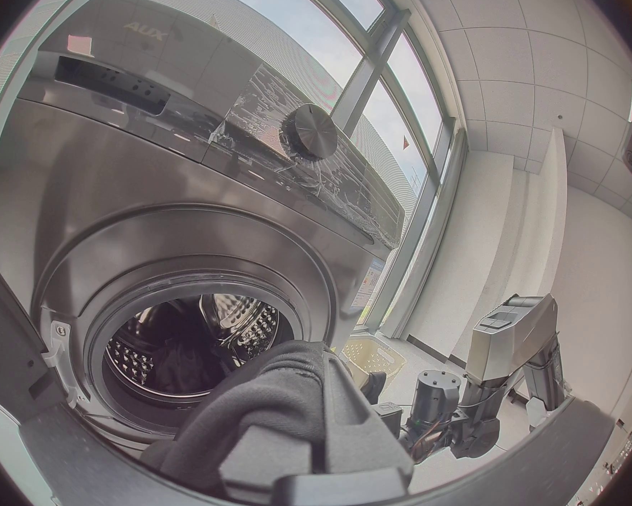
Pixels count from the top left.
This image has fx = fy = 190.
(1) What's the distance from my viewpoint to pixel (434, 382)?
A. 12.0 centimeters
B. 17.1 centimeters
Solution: B. 17.1 centimeters
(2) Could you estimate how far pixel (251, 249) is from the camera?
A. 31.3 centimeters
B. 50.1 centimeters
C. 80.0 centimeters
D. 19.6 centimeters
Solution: D. 19.6 centimeters
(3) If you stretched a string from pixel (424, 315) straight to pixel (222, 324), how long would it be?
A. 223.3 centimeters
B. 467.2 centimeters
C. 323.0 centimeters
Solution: A. 223.3 centimeters
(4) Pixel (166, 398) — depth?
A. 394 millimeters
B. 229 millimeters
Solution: B. 229 millimeters
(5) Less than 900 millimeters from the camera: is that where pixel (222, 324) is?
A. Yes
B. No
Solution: A. Yes
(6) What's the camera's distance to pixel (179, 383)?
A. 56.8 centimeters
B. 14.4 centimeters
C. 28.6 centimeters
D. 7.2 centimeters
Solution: C. 28.6 centimeters
